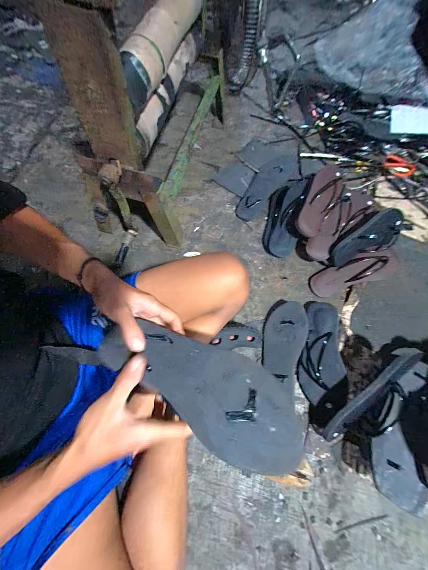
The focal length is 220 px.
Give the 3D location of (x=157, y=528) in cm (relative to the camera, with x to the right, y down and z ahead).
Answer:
(-8.3, 35.7, 32.2)

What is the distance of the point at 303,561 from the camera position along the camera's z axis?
43.0 centimetres

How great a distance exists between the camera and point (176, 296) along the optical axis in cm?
37.2

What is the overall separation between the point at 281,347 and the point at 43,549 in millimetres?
493

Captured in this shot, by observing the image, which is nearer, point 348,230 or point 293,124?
point 348,230

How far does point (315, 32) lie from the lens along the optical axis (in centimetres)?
95.6

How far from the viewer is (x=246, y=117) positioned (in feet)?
2.948

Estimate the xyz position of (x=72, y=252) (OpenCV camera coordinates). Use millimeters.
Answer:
(-206, -47, 320)

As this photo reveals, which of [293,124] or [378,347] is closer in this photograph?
[378,347]

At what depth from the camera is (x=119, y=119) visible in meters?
0.372

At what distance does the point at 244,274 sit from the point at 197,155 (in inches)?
25.72

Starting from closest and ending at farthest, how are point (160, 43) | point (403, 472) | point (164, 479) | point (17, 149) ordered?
point (164, 479)
point (403, 472)
point (160, 43)
point (17, 149)

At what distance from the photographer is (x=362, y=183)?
784 mm

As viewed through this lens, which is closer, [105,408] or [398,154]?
[105,408]

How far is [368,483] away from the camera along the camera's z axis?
1.548ft

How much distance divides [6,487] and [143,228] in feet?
1.964

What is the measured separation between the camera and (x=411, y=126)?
0.796 metres

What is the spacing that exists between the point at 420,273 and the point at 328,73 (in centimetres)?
90.7

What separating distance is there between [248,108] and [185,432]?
1.137 metres

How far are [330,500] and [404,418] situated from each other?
9.16 inches

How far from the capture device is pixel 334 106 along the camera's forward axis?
88.2 centimetres

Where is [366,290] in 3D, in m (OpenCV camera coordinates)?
(0.422, 0.014, 0.610)

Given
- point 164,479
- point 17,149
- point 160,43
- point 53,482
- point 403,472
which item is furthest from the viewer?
point 17,149
